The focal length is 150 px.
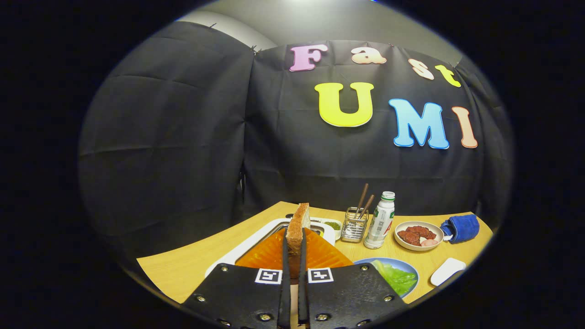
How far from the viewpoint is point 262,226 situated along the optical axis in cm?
50.8

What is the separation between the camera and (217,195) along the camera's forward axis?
0.70 m

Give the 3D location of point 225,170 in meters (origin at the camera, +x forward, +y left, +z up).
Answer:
(0.740, 0.392, -0.020)

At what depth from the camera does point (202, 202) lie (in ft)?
2.03

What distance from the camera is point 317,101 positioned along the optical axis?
0.70 m

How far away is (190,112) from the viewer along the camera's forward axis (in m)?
0.50

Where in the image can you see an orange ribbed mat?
[320, 253]

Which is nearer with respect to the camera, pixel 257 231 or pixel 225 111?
pixel 257 231

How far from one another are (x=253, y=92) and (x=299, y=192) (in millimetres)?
748

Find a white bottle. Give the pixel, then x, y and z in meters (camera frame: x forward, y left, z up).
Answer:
[380,220], at (0.327, -0.227, -0.166)

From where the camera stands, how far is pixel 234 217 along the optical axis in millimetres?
833

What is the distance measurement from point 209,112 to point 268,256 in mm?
770

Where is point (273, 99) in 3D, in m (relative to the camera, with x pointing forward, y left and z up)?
(0.767, 0.132, 0.449)

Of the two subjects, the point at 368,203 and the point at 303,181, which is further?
the point at 303,181

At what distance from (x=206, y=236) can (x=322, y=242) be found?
0.83 m

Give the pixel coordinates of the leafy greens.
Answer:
(397, 276)

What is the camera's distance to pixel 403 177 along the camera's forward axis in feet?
1.91

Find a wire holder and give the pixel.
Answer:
(354, 226)

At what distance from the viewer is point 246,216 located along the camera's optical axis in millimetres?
894

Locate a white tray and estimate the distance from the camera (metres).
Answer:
[253, 240], 0.189 metres

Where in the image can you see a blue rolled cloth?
(461, 227)

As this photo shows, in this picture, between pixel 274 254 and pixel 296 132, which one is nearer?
pixel 274 254

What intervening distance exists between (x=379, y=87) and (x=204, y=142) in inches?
38.05
